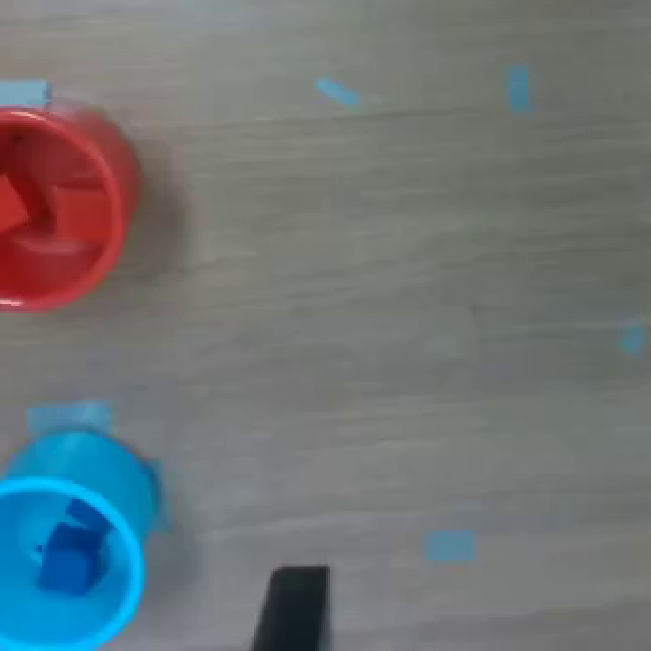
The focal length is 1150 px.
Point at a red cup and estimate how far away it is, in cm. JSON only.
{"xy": [10, 251], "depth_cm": 58.6}
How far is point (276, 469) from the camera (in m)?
0.642
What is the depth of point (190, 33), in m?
0.582
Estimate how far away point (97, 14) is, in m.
0.579
